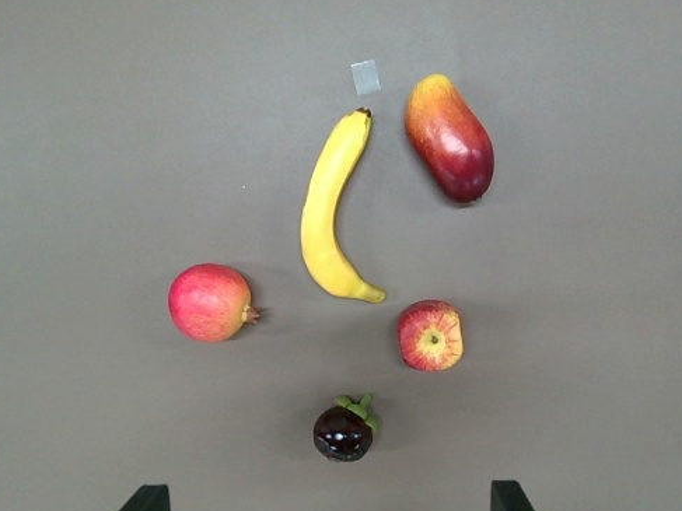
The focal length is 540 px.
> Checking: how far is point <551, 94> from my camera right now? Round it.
About 53 centimeters from the camera.
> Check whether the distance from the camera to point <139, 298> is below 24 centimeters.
no
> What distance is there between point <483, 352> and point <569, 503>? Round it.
Looks like 20 centimeters.
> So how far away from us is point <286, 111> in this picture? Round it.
Maybe 55 centimeters.
